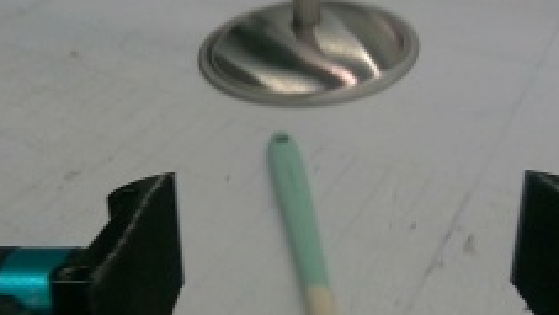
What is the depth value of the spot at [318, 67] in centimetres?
~33.1 centimetres.
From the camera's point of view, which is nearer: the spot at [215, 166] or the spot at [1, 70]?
The spot at [215, 166].
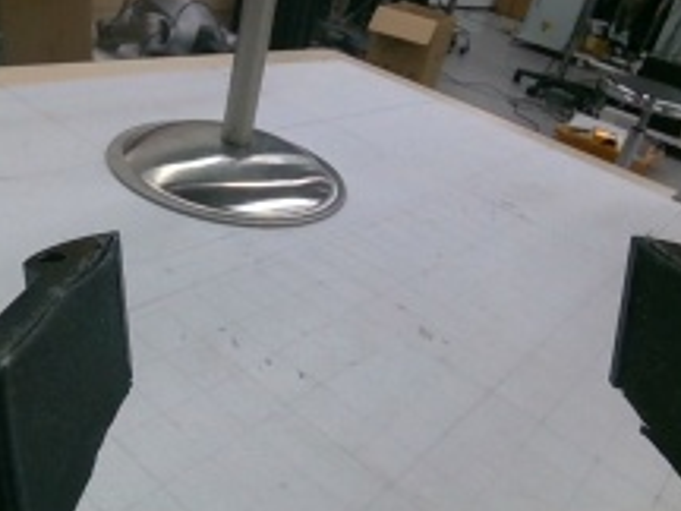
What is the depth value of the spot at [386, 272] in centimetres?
~36.1 centimetres.
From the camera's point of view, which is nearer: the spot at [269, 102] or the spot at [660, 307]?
The spot at [660, 307].
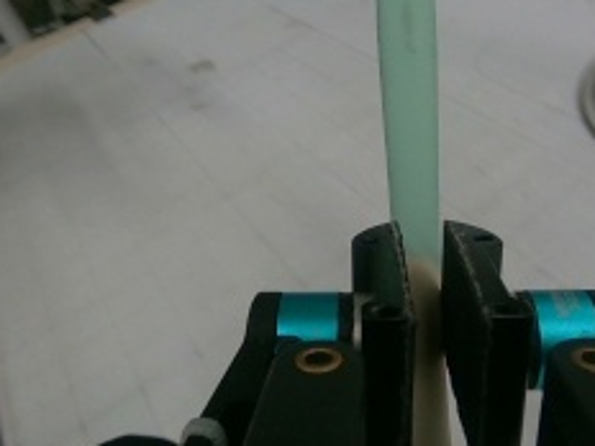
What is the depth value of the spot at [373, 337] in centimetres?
~7.5 centimetres.
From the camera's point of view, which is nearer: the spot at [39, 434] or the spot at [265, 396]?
The spot at [265, 396].
